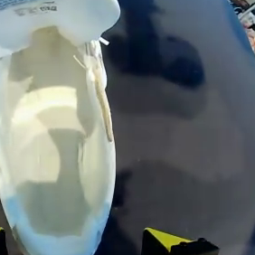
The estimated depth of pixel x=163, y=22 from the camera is 284 millimetres.
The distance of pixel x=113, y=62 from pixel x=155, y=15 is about 136 millimetres.
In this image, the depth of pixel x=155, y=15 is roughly 282 millimetres.
